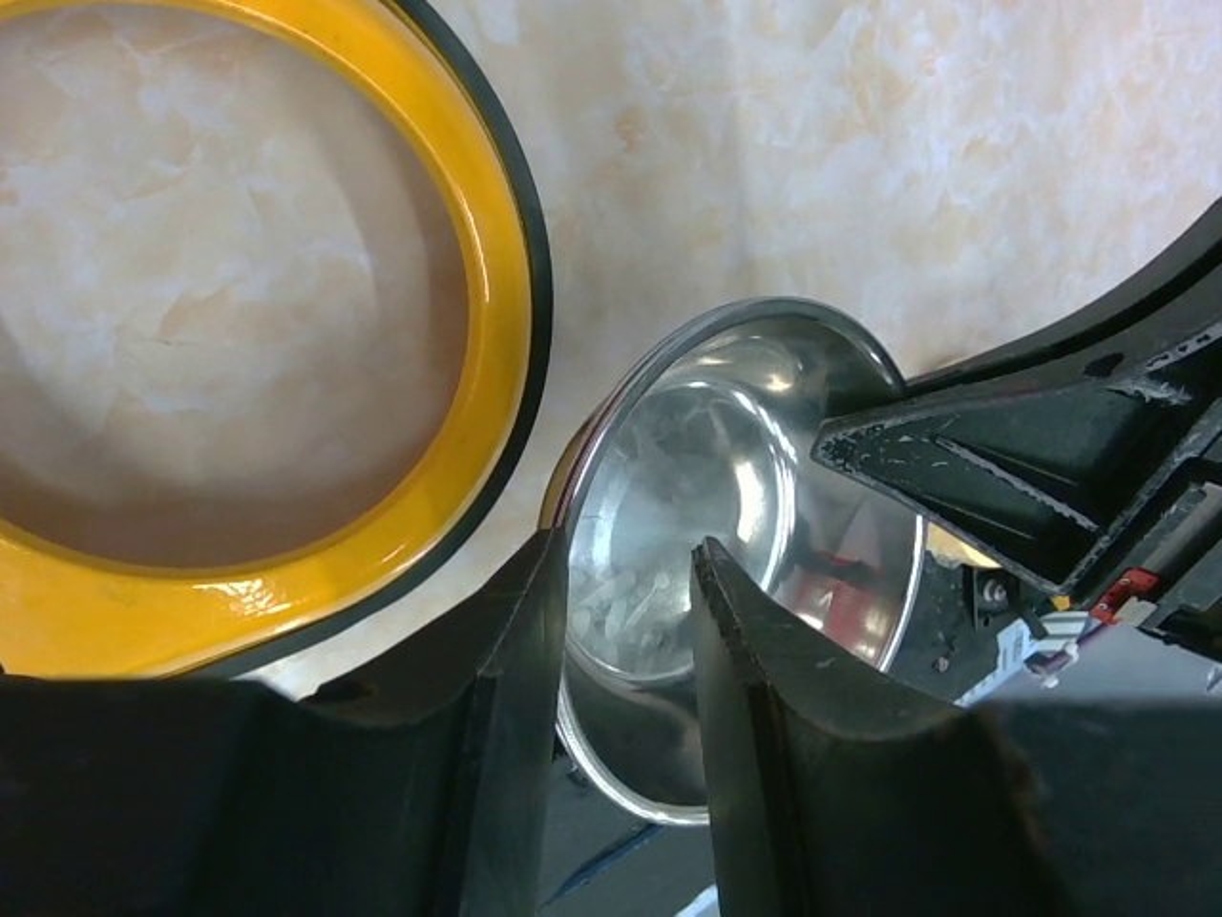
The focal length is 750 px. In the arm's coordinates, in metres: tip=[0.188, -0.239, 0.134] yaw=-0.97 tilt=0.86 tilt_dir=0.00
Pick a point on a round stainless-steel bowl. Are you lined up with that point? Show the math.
Round stainless-steel bowl: pixel (694, 453)
Where the gripper would land if it went straight down: (485, 486)
Gap right in the picture ≈ 0.057 m
Gap up in the picture ≈ 0.007 m
Picture right, in the arm's axes = (cos(yaw), sin(yaw)) = (cos(-0.97), sin(-0.97)) = (0.565, -0.825)
Picture up, in the arm's axes = (-sin(yaw), cos(yaw)) = (0.825, 0.565)
Move = gap right × picture right + gap up × picture up = 0.057 × (0.565, -0.825) + 0.007 × (0.825, 0.565) = (0.038, -0.043) m
Goal = tip + move = (0.188, -0.239) + (0.038, -0.043) = (0.226, -0.282) m
Distance to move = √(0.038² + (-0.043)²) = 0.057 m
Lined up (within 0.02 m)? 0.057 ≥ 0.02, so no
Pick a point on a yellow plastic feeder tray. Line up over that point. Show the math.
Yellow plastic feeder tray: pixel (79, 612)
Where the gripper would land if it went straight down: (485, 486)
Gap right in the picture ≈ -0.096 m
Gap up in the picture ≈ -0.014 m
Picture right, in the arm's axes = (cos(yaw), sin(yaw)) = (cos(-0.97), sin(-0.97)) = (0.565, -0.825)
Picture up, in the arm's axes = (-sin(yaw), cos(yaw)) = (0.825, 0.565)
Move = gap right × picture right + gap up × picture up = -0.096 × (0.565, -0.825) + (-0.014) × (0.825, 0.565) = (-0.066, 0.071) m
Goal = tip + move = (0.188, -0.239) + (-0.066, 0.071) = (0.122, -0.168) m
Distance to move = √((-0.066)² + 0.071²) = 0.097 m
Lined up already (within 0.02 m)? 0.097 ≥ 0.02, so no
